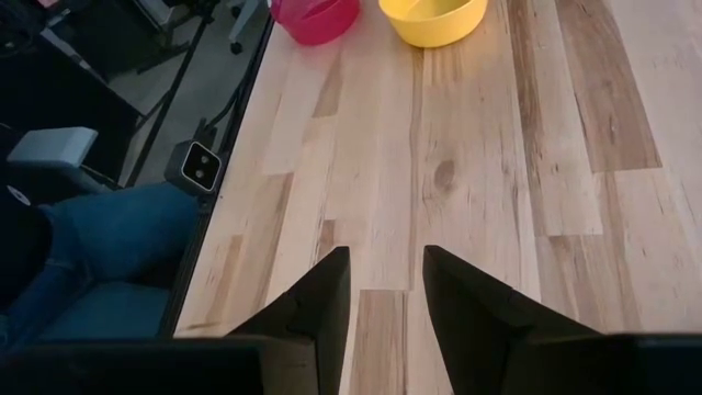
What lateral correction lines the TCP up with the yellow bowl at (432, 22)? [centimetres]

6.5 right

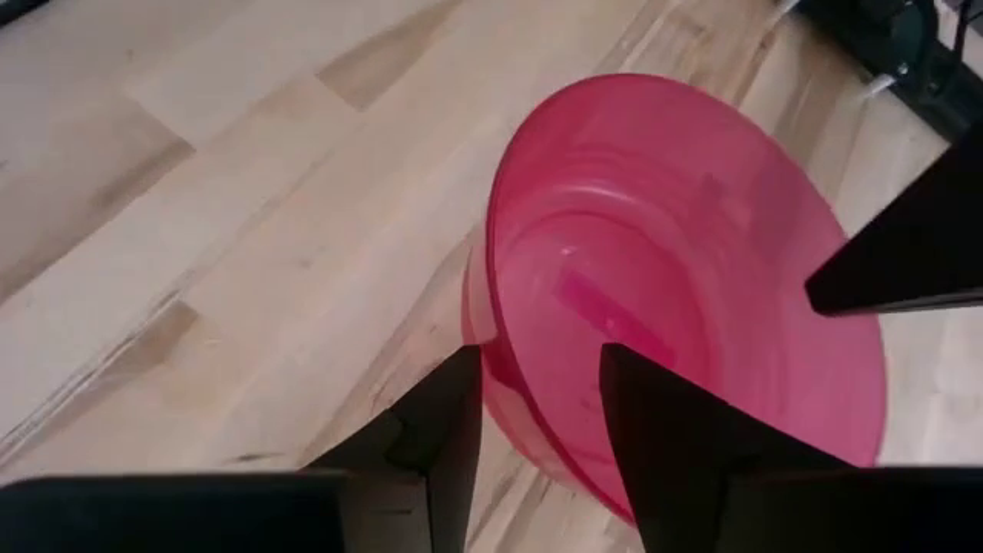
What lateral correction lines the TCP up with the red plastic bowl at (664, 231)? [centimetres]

4.2 right

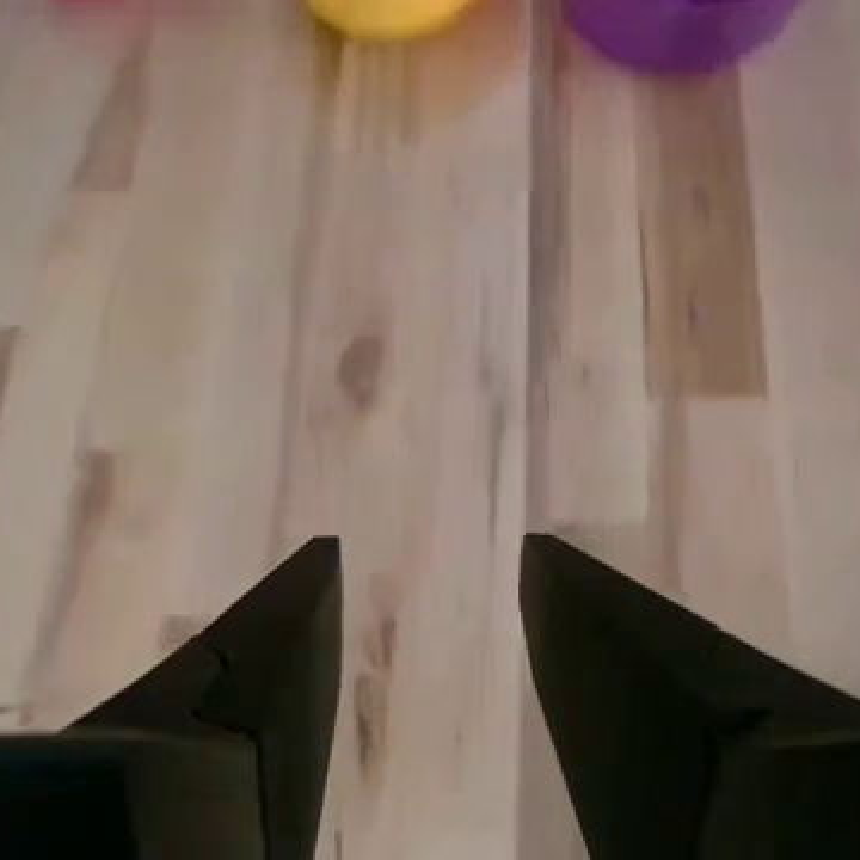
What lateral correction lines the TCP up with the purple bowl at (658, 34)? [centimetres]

10.9 right

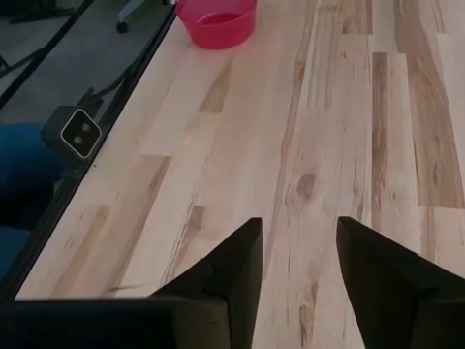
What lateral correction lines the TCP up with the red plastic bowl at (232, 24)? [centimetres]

7.0 left

